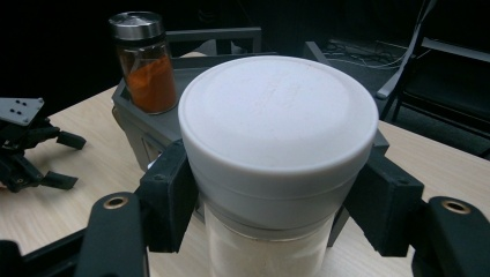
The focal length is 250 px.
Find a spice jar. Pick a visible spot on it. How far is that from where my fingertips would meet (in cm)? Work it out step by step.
Where the fingertips would meet: at (264, 152), depth ≈ 11.2 cm
Spice jar: at (136, 25), depth ≈ 24.3 cm
Ahead = object depth - fingertip depth = 24.3 - 11.2 = 13.1 cm
Right of the fingertips ≈ -11.4 cm
Down from the fingertips ≈ -11.6 cm
Straight-line distance = √(ahead² + right² + down²) = √(13.1² + (-11.4)² + (-11.6)²) = 20.9 cm
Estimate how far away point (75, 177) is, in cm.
37.4
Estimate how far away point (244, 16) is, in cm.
161.7
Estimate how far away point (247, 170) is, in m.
0.058
